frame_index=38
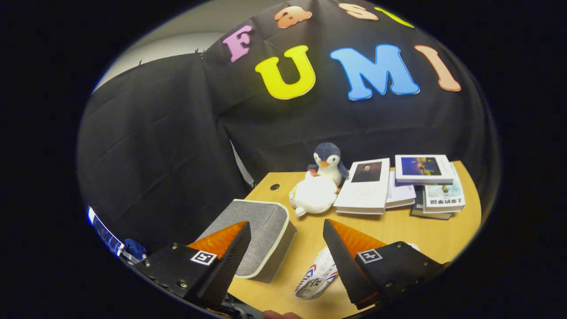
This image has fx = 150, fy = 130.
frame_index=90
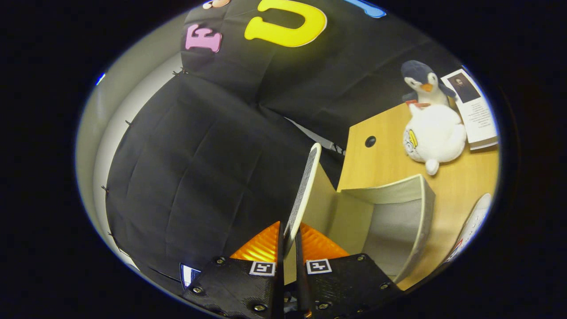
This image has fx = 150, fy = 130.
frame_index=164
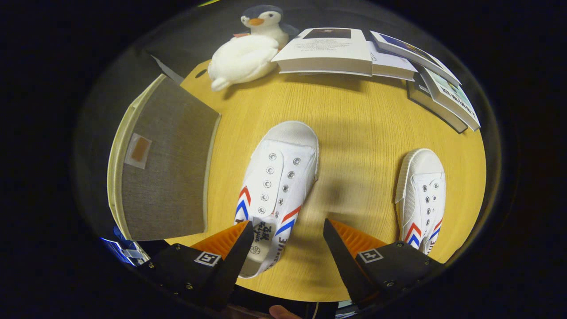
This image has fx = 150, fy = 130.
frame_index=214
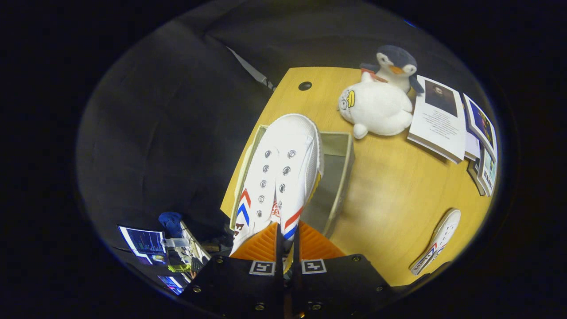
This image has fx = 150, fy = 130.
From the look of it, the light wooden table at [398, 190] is 2.8 in from the camera.
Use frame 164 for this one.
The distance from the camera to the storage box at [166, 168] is 6.1 in.
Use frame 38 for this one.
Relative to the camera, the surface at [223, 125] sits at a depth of 42.7 in.
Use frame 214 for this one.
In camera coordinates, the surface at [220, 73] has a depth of 6.1 in.
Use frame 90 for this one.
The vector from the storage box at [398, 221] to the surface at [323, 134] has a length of 32.9 in.
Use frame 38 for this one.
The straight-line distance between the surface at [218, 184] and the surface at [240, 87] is 33.1 in.
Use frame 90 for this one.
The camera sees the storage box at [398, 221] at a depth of 10.9 in.
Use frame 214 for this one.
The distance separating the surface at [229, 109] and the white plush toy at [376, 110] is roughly 8.1 in.
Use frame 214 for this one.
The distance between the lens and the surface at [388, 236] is 2.6 in.
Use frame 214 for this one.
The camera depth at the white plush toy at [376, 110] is 2.5 in.
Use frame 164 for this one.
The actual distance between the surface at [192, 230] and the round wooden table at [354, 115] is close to 13.9 in.
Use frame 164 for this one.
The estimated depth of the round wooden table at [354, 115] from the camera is 7.8 in.
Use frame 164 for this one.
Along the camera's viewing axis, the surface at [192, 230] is 7.7 in out.
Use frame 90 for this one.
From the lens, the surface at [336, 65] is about 17.2 in away.
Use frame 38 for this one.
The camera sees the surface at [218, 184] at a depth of 41.1 in.
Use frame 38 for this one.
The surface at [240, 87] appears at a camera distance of 31.7 in.
